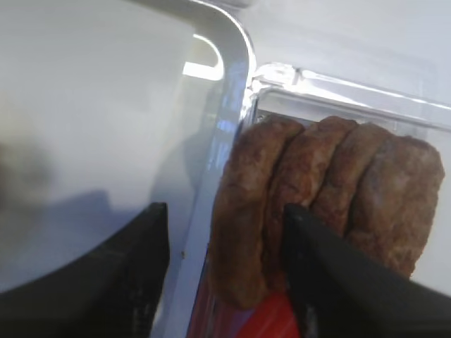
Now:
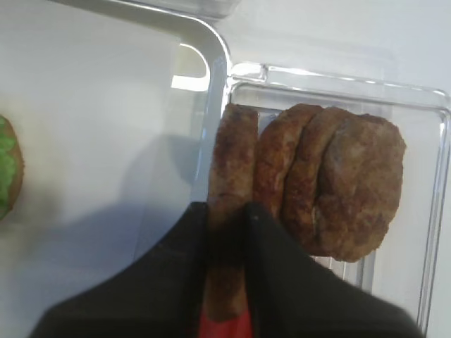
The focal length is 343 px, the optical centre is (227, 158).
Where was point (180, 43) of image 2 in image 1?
[195, 34]
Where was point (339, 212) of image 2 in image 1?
[373, 253]
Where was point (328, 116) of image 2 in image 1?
[365, 135]
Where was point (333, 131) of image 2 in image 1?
[372, 154]
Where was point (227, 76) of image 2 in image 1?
[252, 78]
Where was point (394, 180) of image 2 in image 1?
[428, 213]
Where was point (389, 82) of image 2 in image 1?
[427, 98]
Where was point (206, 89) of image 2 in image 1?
[220, 89]
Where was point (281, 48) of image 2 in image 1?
[312, 48]
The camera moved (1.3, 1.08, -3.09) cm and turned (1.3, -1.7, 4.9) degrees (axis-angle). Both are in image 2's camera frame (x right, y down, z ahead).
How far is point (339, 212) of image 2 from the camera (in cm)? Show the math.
Same point in image 1: (373, 253)
Lens distortion: small
Without the rotation = (373, 253) rotated by (-1.3, 1.7, -4.9) degrees = (394, 249)
Shift in x = 394 − 339 = 55 px
Pixels from centre = 394 − 227 = 167 px
Depth = (focal length × move right − pixels from centre × move ahead) / shift = (343 × 1.3 − 167 × (-3.09)) / 55 = (445.9 − (-516.03)) / 55 = 961.93 / 55 = 17.5 cm
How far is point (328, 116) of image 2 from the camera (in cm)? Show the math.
Same point in image 1: (365, 135)
Lens distortion: small
Without the rotation = (365, 135) rotated by (-1.3, 1.7, -4.9) degrees = (375, 130)
Shift in x = 375 − 328 = 47 px
Pixels from centre = 375 − 227 = 148 px
Depth = (focal length × move right − pixels from centre × move ahead) / shift = (343 × 1.3 − 148 × (-3.09)) / 47 = (445.9 − (-457.32)) / 47 = 903.22 / 47 = 19.2 cm
